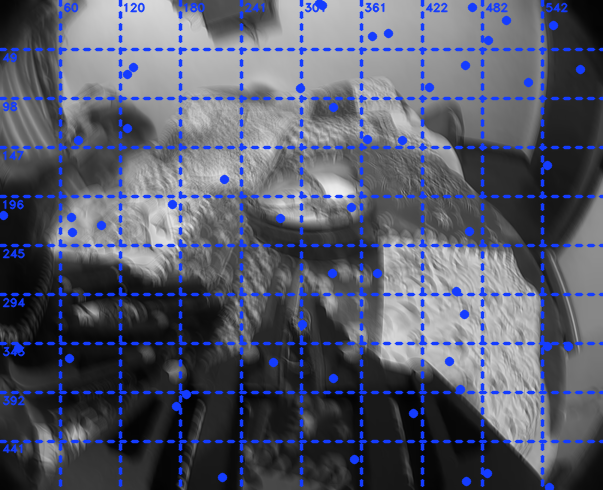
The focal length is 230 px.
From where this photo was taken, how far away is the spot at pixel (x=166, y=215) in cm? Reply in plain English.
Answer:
It's 26.2 cm away.
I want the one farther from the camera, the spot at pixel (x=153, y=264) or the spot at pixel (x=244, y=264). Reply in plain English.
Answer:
That would be the spot at pixel (x=153, y=264).
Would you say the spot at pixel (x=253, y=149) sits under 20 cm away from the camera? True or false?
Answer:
False
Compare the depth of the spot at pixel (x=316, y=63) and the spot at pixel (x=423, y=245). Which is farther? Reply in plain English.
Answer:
The spot at pixel (x=316, y=63) is further.
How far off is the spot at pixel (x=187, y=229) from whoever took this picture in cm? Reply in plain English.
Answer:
About 23.7 cm from the camera.
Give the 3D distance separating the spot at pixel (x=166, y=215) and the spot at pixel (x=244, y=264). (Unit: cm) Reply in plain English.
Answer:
roughly 15.8 cm
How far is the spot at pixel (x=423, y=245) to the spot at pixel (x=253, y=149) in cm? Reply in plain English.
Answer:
Somewhere around 26.8 cm.
